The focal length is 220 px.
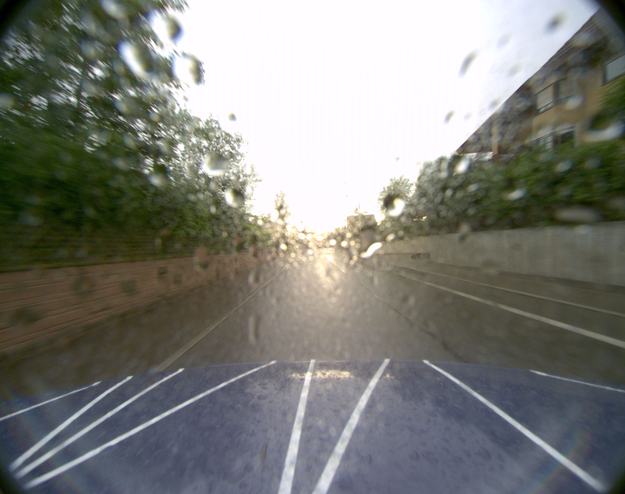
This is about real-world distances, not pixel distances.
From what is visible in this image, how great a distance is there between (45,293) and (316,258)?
23302mm

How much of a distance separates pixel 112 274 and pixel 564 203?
12966mm

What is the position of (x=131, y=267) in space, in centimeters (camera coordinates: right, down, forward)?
(-455, 44, 547)

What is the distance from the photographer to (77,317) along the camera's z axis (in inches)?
166

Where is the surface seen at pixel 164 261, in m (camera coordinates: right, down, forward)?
(-4.59, 0.38, 6.75)

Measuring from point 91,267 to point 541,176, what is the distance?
14014 millimetres

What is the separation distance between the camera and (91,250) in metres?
5.00

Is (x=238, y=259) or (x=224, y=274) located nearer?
(x=224, y=274)

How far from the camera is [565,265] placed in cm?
666

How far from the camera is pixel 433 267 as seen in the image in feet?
41.4

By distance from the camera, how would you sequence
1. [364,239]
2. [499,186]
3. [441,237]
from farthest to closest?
1. [364,239]
2. [441,237]
3. [499,186]

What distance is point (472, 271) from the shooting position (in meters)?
10.3

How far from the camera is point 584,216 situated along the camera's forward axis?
21.3ft

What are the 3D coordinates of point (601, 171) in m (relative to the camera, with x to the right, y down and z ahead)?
(8.69, -2.34, 6.62)

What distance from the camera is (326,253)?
3817 centimetres

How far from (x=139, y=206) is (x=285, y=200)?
5498 centimetres

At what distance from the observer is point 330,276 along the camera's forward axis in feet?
38.7

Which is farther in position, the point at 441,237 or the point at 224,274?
the point at 441,237

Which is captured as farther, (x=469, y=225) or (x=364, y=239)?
(x=364, y=239)

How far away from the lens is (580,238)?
624 centimetres

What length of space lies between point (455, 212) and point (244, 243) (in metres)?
13.7

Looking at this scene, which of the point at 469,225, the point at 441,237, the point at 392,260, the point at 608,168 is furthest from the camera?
the point at 392,260

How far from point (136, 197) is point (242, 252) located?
8653 millimetres
